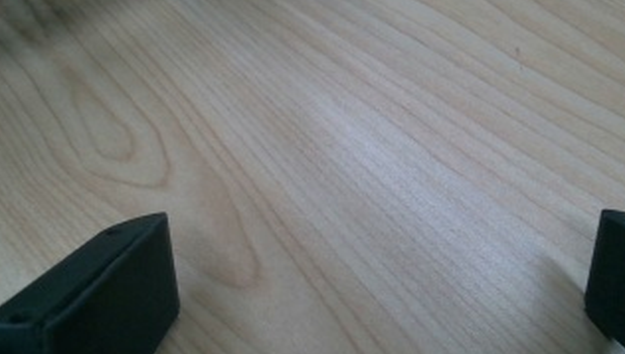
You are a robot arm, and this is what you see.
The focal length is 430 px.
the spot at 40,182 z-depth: 12.2 cm
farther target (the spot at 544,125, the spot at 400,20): the spot at 400,20
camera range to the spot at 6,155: 12.7 cm
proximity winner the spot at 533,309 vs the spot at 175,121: the spot at 533,309
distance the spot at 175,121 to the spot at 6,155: 4.7 cm
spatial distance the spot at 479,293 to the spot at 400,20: 9.4 cm
